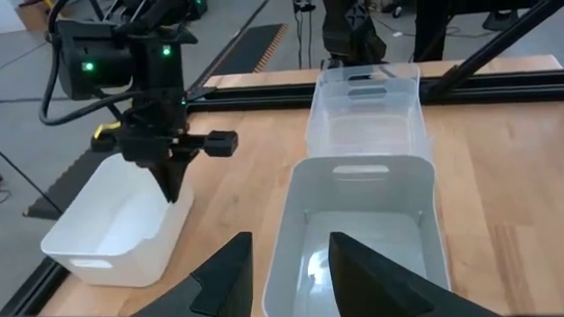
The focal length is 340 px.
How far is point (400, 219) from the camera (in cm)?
38.0
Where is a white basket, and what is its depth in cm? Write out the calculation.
Position in the image: (118, 225)
Opposite edges: (71, 204), (173, 249)
Size in the image = sqrt((173 - 71)**2 + (249 - 204)**2) = 111 px
Physical size ~ 15.5 cm
Distance from the camera = focal length * physical size / size in the image = 340 * 15.5 / 111 = 47.5 cm
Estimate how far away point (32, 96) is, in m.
3.369
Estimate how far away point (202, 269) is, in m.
0.078
